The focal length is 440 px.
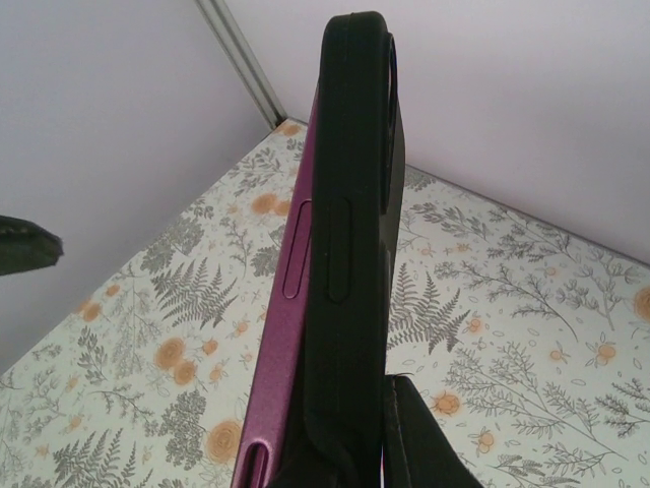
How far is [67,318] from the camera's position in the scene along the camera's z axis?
0.66 m

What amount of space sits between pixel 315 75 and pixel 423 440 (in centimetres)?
60.5

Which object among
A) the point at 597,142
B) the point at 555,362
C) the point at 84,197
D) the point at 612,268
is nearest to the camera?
the point at 597,142

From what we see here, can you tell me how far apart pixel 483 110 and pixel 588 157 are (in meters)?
0.11

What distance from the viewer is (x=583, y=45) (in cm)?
28.6

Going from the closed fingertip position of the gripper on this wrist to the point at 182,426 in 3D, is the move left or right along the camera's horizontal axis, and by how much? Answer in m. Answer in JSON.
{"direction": "left", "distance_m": 0.162}

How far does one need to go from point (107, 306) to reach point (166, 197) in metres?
0.20

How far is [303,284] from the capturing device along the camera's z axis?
75 mm

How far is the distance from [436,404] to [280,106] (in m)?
0.58

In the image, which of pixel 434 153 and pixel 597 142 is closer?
pixel 597 142

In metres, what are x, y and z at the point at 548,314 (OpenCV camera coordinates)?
(0.214, 0.067, 0.396)

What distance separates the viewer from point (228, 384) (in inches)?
19.20

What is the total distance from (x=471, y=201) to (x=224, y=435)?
37.4cm

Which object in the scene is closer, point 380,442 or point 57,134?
point 380,442

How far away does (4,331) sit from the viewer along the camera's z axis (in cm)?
67.7

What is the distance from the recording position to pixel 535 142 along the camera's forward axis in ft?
1.27

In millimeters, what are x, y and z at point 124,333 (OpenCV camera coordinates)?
(-261, 118, 596)

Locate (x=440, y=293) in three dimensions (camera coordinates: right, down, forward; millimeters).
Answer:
(123, 52, 453)

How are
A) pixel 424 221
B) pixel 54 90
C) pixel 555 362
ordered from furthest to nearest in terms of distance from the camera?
pixel 54 90 → pixel 424 221 → pixel 555 362

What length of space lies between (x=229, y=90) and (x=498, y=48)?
49.8 cm

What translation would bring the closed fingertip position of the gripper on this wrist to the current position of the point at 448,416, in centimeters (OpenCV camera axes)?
(10.0, 11.9, 28.4)

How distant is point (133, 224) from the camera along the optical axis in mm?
727

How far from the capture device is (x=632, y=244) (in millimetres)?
388

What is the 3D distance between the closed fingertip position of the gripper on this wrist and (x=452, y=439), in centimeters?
31.9

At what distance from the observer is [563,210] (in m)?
0.43

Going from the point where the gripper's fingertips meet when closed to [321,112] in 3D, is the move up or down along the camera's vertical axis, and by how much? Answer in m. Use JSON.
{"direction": "up", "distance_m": 0.059}

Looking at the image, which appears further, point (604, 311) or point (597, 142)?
point (604, 311)
